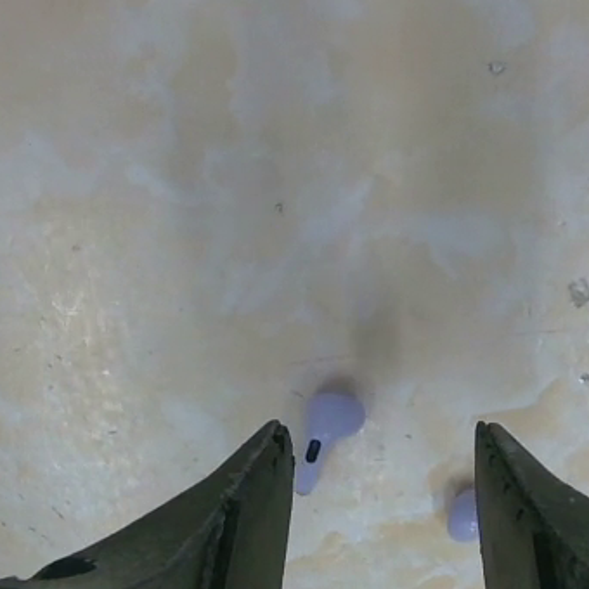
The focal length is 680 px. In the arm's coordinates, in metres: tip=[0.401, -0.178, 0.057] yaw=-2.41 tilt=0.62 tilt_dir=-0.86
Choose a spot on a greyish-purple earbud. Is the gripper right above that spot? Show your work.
Greyish-purple earbud: at (335, 414)
Where the gripper would land: (384, 386)
Error right in the image ≈ -0.014 m
Error up in the image ≈ -0.006 m
Image right, in the arm's axes = (cos(yaw), sin(yaw)) = (cos(-2.41), sin(-2.41)) = (-0.744, -0.668)
Image up, in the arm's axes = (-sin(yaw), cos(yaw)) = (0.668, -0.744)
Move = error right * image right + error up * image up = -0.014 * (-0.744, -0.668) + (-0.006) * (0.668, -0.744) = (0.006, 0.014) m
Target = tip + move = (0.401, -0.178) + (0.006, 0.014) = (0.407, -0.164) m
Length of the move = sqrt(0.006^2 + 0.014^2) = 0.015 m
Lined up (within 0.02 m)? 0.015 < 0.02, so yes
